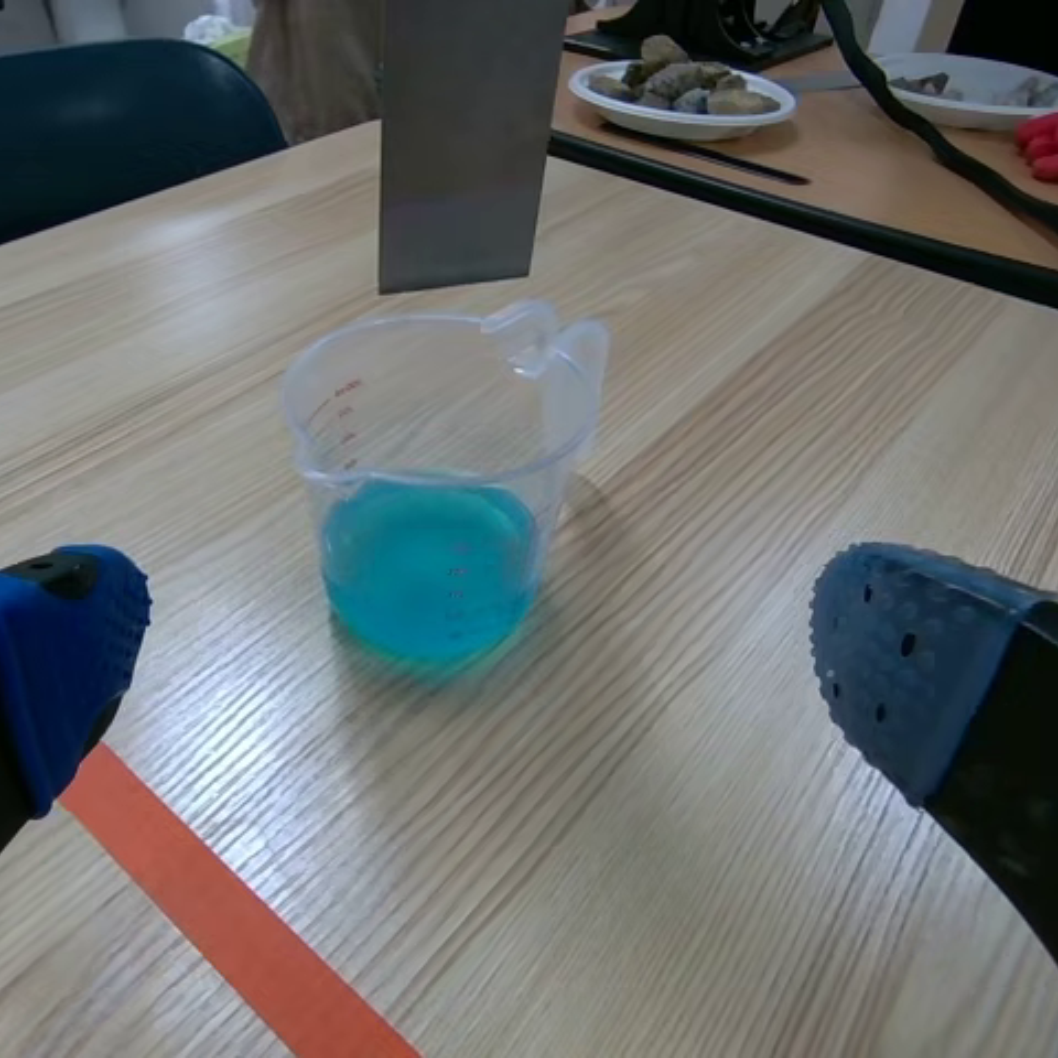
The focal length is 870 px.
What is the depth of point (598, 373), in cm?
28.7
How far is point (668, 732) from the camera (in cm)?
27.4
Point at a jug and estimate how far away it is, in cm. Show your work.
Pixel: (441, 428)
Edges: (439, 316), (479, 649)
Size in the image = √((479 - 439)² + (649 - 316)²) = 335 px
Real size ≈ 11.2 cm
Distance = focal length × real size / size in the image = 870 × 11.2 / 335 = 29.1 cm
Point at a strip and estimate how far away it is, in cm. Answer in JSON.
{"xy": [300, 997], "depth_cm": 21.4}
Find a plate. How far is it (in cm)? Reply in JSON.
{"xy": [662, 122], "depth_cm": 64.5}
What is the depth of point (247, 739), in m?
0.27
